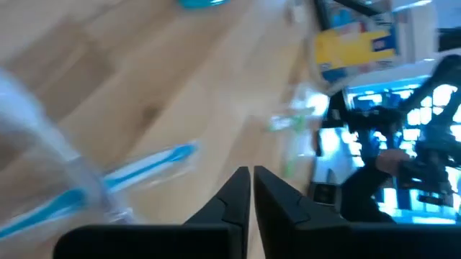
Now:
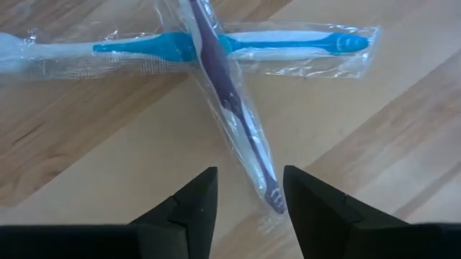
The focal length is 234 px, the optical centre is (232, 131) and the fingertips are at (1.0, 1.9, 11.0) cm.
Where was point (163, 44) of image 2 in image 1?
[55, 208]
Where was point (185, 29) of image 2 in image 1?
[76, 184]
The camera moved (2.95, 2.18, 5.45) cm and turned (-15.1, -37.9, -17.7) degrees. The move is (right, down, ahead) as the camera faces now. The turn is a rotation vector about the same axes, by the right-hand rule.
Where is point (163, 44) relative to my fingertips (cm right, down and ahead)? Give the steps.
In image 1: (55, 208)
Lens distortion: small
Corrected for the turn = (55, 208) rotated by (15.1, 37.9, 17.7) degrees = (233, 111)
Disparity in x = 233 − 163 = 70 px
Pixels from centre = 233 − 232 = 1 px
Depth = (focal length × move right − pixels from centre × move ahead) ÷ disparity = (234 × 2.95 − 1 × 5.45) ÷ 70 = (690.3 − 5.45) ÷ 70 = 684.85 ÷ 70 = 9.8 cm
Right of the camera = (x − centre x) × depth ÷ focal length = (163 − 232) × 9.8 ÷ 234 = -2.9 cm
Down from the camera = (y − centre y) × depth ÷ focal length = (44 − 131) × 9.8 ÷ 234 = -3.6 cm
Offset = (right, down, depth) − fingertips = (-2.9, -3.6, 9.8) − (1.0, 1.9, 11.0) = (-3.9, -5.5, -1.2) cm
Between the fingers? no
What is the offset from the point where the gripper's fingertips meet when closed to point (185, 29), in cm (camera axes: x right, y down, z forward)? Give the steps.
In image 1: (76, 184)
Lens distortion: small
Corrected for the turn = (76, 184) rotated by (15.1, 37.9, 17.7) degrees = (250, 97)
Disparity in y = 97 − 29 = 68 px
Pixels from centre = 97 − 131 = -34 px
Depth = (focal length × move down − pixels from centre × move ahead) ÷ disparity = (234 × 2.18 − (-34) × 5.45) ÷ 68 = (510.12 − (-185.3)) ÷ 68 = 695.42 ÷ 68 = 10.2 cm
Right of the camera = (x − centre x) × depth ÷ focal length = (185 − 232) × 10.2 ÷ 234 = -2.0 cm
Down from the camera = (y − centre y) × depth ÷ focal length = (29 − 131) × 10.2 ÷ 234 = -4.4 cm
Offset = (right, down, depth) − fingertips = (-2.0, -4.4, 10.2) − (1.0, 1.9, 11.0) = (-3.0, -6.3, -0.8) cm
Between the fingers? no
